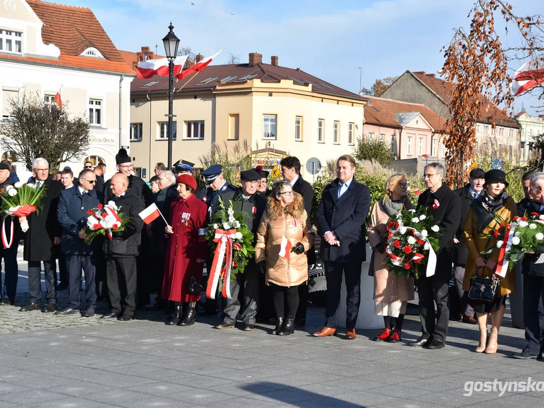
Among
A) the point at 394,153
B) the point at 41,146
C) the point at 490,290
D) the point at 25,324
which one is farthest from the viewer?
the point at 394,153

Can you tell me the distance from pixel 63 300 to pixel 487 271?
6.75m

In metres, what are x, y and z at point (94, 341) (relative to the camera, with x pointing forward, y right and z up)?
(8.79, -1.95, -1.52)

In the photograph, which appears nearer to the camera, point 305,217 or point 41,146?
point 305,217

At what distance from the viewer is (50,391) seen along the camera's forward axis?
6471 mm

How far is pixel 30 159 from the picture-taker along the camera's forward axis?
112 ft

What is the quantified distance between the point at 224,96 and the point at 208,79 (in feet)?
12.8

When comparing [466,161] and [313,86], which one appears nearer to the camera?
[466,161]

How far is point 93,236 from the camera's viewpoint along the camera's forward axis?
10245mm

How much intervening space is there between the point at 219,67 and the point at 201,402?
179 feet

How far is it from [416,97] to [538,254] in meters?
70.8

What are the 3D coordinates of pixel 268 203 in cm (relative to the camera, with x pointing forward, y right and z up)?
(950, -4, 0)

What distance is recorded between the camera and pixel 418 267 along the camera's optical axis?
871 cm

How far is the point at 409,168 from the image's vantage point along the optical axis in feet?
148

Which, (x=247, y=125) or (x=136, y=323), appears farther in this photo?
(x=247, y=125)

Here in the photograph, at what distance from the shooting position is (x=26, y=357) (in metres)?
7.89

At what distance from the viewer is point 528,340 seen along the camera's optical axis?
8.23m

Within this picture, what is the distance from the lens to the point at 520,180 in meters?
16.8

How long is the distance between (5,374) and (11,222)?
183 inches

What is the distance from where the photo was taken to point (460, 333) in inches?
385

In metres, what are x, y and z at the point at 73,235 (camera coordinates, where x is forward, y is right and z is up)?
(10.78, -2.68, -0.43)

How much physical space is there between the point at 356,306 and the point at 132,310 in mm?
3077

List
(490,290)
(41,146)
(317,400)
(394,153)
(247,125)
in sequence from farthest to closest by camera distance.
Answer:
(394,153), (247,125), (41,146), (490,290), (317,400)
